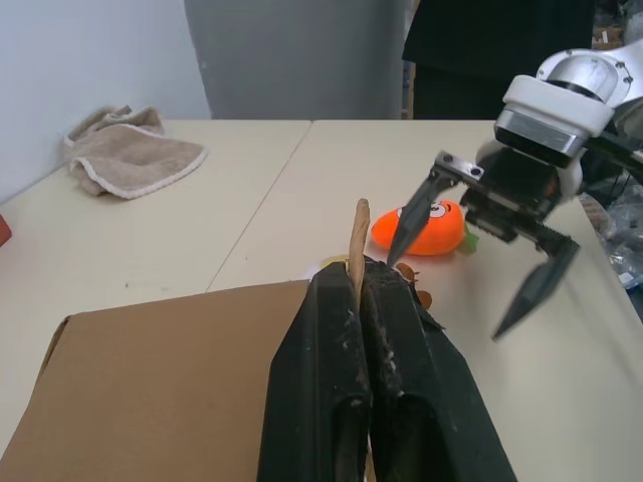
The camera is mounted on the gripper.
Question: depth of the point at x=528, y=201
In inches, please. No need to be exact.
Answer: 8 in

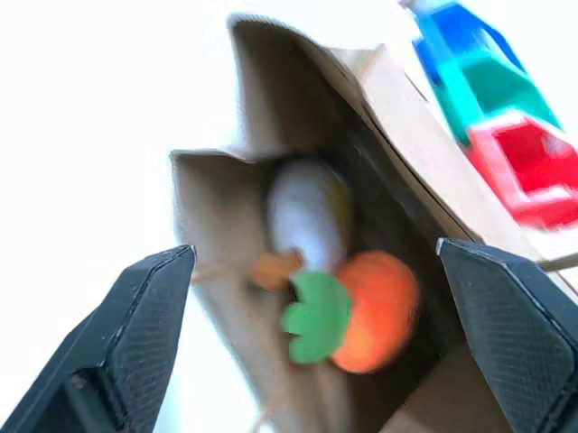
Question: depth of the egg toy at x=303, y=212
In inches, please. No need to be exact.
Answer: 8 in

